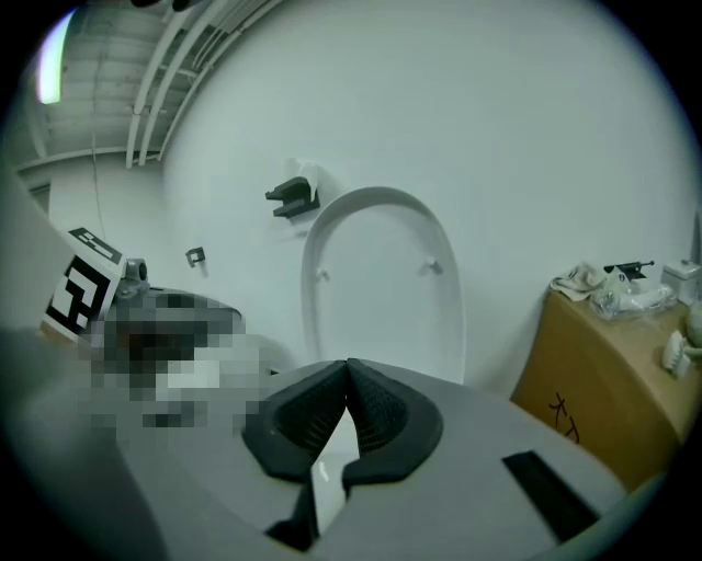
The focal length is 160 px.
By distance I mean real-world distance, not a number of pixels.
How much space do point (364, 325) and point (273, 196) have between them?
1.713ft

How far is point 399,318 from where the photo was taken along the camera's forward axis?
0.343 metres

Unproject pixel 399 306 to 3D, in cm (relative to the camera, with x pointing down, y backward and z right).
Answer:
(5.9, -34.1, 10.8)

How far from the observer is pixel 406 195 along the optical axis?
0.286m

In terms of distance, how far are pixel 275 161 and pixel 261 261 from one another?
17.78 inches

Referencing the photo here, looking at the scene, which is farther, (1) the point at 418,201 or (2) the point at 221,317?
(1) the point at 418,201

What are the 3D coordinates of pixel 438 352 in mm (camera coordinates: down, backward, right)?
(151, -299, 183)

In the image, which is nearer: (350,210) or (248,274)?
(350,210)

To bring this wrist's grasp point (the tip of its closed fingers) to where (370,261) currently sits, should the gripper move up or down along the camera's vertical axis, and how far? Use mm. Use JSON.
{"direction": "up", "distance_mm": 90}

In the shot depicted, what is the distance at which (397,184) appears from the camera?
1.414ft

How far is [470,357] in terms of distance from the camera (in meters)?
0.475

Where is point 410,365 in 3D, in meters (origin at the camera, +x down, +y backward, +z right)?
(0.198, -0.340, 0.141)

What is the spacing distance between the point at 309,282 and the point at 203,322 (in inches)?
12.02

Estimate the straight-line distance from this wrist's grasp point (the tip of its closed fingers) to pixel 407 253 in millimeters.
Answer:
267

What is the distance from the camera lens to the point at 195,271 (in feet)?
3.814

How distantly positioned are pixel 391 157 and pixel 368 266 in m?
0.337

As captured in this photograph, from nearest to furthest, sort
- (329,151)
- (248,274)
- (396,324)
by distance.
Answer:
(396,324) < (329,151) < (248,274)

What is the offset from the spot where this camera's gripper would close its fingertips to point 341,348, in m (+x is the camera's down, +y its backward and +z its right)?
(0.138, -0.321, -0.012)

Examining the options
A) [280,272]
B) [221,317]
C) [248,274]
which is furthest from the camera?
[248,274]

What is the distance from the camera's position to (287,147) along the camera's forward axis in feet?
1.702

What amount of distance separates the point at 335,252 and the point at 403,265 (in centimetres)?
16.3

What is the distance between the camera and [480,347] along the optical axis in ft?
1.483

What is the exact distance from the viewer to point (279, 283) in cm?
74.0

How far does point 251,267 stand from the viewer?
2.613ft

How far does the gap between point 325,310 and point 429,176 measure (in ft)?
1.519

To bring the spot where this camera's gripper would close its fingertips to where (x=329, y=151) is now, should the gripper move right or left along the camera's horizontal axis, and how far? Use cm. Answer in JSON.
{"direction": "left", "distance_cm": 5.6}

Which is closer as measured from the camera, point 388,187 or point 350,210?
point 388,187
